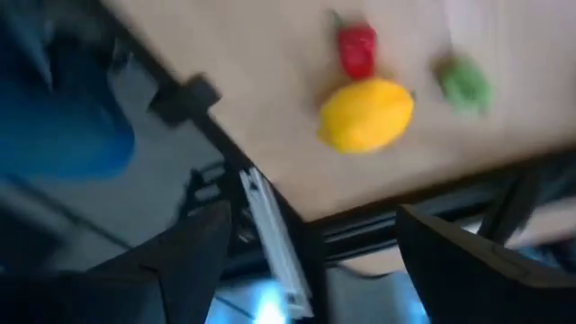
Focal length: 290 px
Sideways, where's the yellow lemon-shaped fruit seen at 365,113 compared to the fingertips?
3.9cm to the right to line up with the yellow lemon-shaped fruit seen at 365,113.
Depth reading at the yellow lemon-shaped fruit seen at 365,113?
Maybe 18.9cm.
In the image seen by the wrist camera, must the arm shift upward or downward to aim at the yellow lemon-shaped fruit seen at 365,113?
I'd say up.
